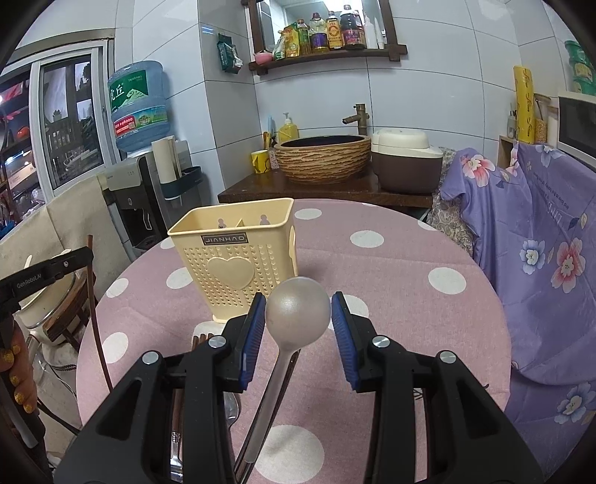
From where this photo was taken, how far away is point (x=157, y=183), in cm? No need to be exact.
Approx. 74cm.
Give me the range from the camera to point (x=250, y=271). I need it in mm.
Approx. 246mm.
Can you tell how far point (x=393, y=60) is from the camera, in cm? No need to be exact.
Approx. 73cm.
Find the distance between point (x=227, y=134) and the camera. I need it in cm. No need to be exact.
Approx. 89cm.
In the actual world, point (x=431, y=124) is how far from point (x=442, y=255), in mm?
Approx. 829mm.
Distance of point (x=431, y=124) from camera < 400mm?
No.
